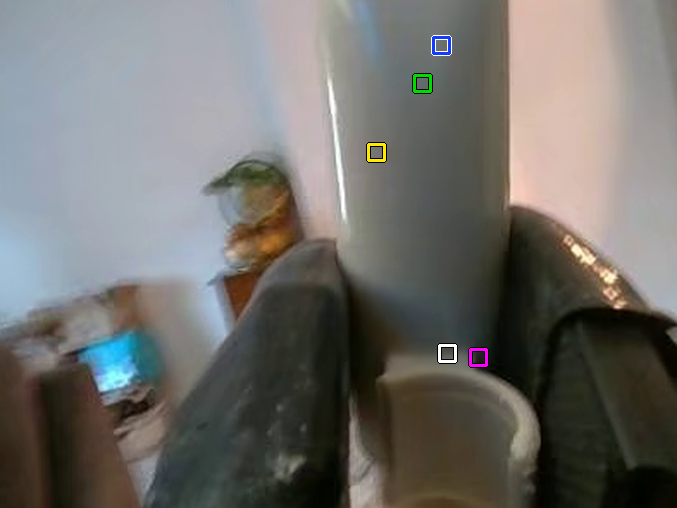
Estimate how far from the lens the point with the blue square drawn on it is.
~0.069 m.
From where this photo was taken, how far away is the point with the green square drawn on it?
~0.071 m.
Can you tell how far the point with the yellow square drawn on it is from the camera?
~0.074 m.
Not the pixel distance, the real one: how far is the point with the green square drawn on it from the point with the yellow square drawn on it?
~0.009 m.
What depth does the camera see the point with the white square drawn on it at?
~0.079 m.
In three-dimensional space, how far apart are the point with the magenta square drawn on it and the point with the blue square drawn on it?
~0.035 m.
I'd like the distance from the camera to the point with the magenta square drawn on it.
~0.079 m.
